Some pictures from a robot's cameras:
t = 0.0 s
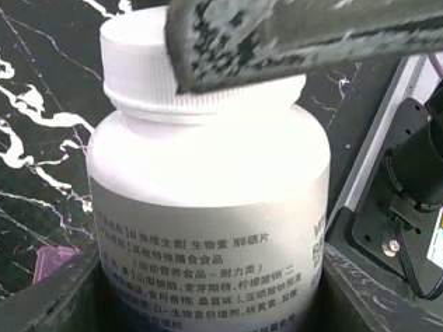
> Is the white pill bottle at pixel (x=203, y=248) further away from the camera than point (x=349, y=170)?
no
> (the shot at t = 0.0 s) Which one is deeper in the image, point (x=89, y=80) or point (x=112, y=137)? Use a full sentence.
Of the two, point (x=112, y=137) and point (x=89, y=80), the farther is point (x=89, y=80).
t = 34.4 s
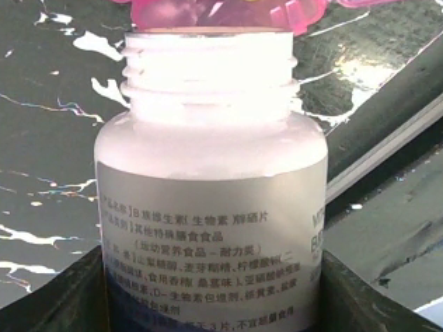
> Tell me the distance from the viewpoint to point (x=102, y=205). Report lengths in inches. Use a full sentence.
The distance between the camera and point (x=102, y=205) comes out to 4.5 inches.
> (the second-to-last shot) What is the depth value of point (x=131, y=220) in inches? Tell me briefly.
The camera sees point (x=131, y=220) at a depth of 3.9 inches.
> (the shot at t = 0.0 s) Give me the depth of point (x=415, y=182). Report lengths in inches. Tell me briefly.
Point (x=415, y=182) has a depth from the camera of 18.0 inches.
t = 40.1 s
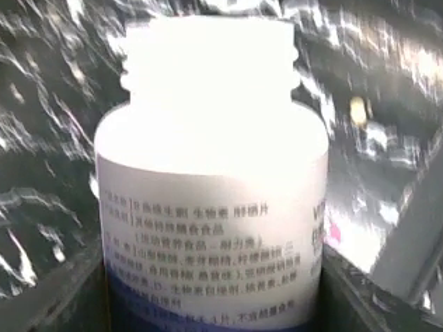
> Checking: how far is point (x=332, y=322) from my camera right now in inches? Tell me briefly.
The distance from the camera to point (x=332, y=322) is 4.6 inches.
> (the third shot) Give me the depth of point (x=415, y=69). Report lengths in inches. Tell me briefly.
The camera is separated from point (x=415, y=69) by 15.8 inches.
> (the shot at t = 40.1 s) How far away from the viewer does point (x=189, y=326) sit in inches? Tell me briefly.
The distance between the lens and point (x=189, y=326) is 4.2 inches.
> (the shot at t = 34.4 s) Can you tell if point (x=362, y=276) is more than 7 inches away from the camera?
yes
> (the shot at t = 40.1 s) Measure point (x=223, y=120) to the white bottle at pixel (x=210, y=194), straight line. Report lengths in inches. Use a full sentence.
Between point (x=223, y=120) and the white bottle at pixel (x=210, y=194), the distance is 0.5 inches.
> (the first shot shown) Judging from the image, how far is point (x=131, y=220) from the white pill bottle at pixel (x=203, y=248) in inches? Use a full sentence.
distance from point (x=131, y=220) to the white pill bottle at pixel (x=203, y=248) is roughly 0.6 inches
